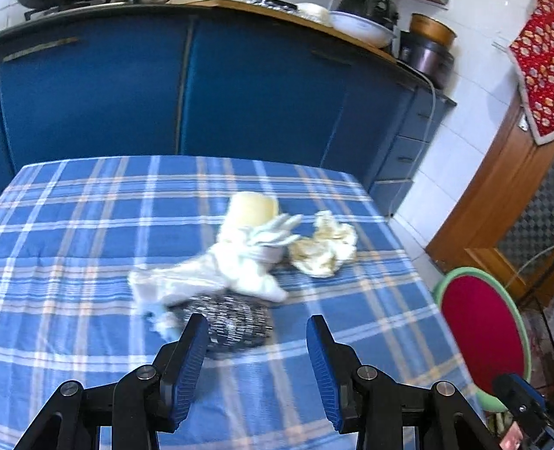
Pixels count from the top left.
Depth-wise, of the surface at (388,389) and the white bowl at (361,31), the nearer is the surface at (388,389).
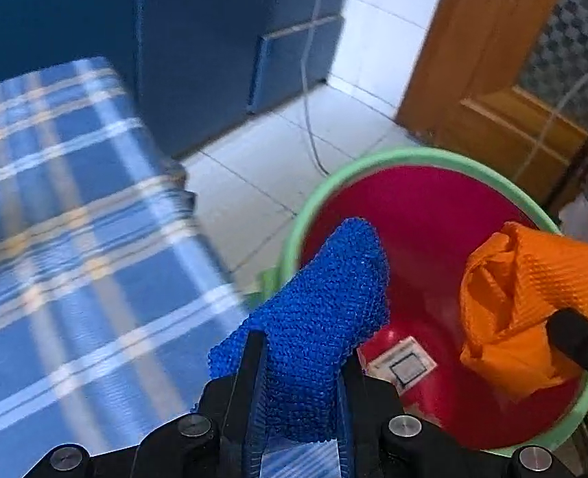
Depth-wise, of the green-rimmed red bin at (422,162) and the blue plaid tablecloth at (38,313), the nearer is the blue plaid tablecloth.
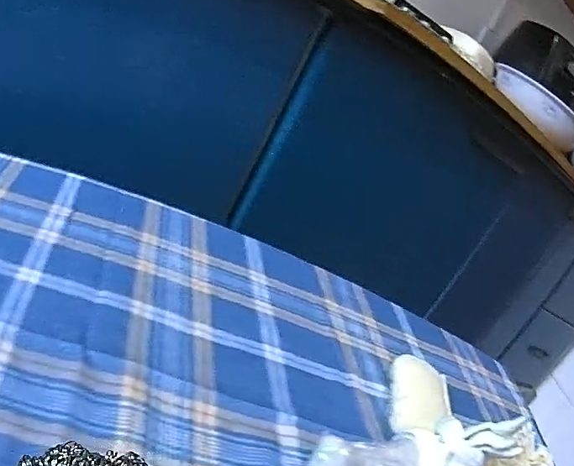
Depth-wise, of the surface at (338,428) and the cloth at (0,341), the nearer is the cloth at (0,341).
